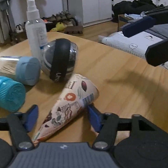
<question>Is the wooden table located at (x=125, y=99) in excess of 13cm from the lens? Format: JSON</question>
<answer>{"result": true}</answer>
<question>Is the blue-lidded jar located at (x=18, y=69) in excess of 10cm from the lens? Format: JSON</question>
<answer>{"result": true}</answer>
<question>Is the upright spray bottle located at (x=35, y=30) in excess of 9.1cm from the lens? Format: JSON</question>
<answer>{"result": true}</answer>
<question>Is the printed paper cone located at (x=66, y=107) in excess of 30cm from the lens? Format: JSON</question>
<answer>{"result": false}</answer>
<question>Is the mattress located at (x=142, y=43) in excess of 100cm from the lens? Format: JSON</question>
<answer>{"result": false}</answer>
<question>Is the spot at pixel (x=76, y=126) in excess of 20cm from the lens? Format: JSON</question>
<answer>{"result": false}</answer>
